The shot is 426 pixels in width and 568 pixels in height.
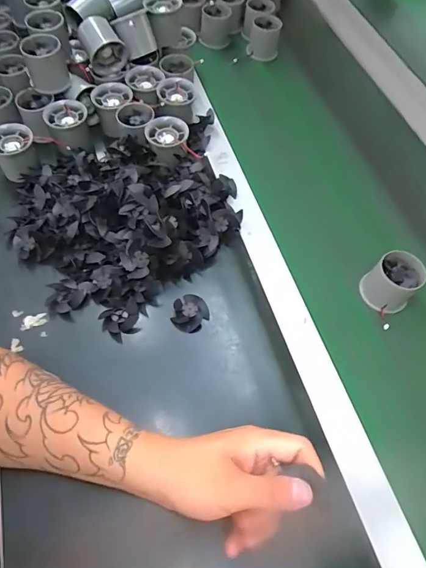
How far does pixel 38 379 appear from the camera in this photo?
34.4cm

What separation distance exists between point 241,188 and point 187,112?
0.14 metres

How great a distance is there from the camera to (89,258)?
0.47 metres

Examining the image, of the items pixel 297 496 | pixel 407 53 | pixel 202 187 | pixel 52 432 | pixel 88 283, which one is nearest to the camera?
pixel 297 496

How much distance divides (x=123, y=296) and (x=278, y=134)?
691 millimetres

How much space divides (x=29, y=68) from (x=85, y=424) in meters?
0.49

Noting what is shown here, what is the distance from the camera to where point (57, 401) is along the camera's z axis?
1.082 ft

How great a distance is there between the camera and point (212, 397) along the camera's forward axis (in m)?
0.41

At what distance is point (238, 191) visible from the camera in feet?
1.78

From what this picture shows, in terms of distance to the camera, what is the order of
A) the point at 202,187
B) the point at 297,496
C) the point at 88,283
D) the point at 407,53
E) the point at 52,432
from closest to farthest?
the point at 297,496
the point at 52,432
the point at 88,283
the point at 202,187
the point at 407,53

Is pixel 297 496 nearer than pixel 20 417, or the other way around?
pixel 297 496

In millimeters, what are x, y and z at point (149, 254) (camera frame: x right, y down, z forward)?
(-68, -32, 430)

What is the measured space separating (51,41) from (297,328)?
0.50 metres

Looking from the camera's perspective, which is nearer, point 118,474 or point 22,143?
point 118,474

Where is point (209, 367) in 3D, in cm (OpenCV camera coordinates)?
(-0.4, 8.9, 42.5)

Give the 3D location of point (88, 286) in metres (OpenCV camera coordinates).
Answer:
(-0.141, 0.003, 0.450)

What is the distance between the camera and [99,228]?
454mm

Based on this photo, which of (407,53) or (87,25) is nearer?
(87,25)

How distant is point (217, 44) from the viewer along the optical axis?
756 millimetres

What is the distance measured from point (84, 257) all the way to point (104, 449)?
234 millimetres

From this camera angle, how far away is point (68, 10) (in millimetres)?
595

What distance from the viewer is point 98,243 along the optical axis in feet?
1.57

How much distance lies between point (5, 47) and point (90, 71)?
0.16 meters
